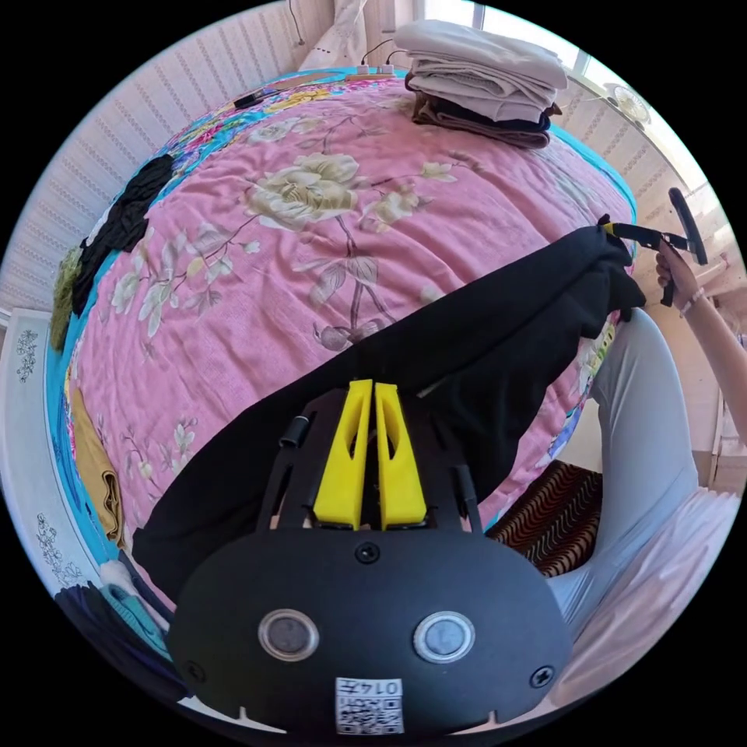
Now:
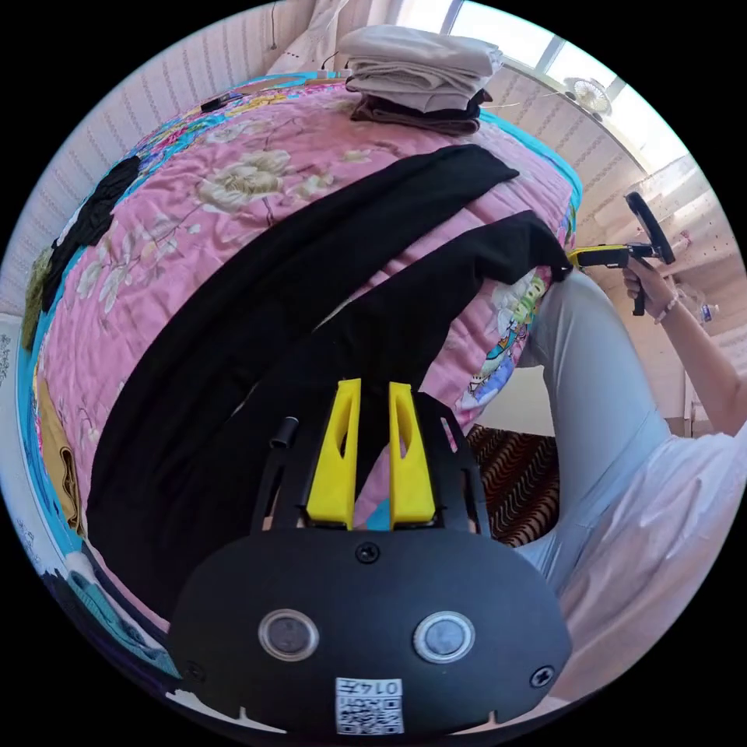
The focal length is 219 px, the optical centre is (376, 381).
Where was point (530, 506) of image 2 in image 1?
[569, 539]
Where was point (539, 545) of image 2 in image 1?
[573, 577]
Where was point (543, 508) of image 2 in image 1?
[581, 542]
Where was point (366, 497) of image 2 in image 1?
hidden
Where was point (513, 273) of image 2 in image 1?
[596, 328]
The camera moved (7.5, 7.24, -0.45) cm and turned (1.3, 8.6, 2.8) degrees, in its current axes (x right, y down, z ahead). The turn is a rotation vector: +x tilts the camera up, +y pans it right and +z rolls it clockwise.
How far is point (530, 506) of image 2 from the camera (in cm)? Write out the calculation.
Same point in image 1: (569, 539)
Lens distortion: too large to triangulate
Estimated depth: about 33.9 cm
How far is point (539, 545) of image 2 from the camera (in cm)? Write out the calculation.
Same point in image 1: (573, 577)
Lens distortion: too large to triangulate
Estimated depth: about 24.1 cm
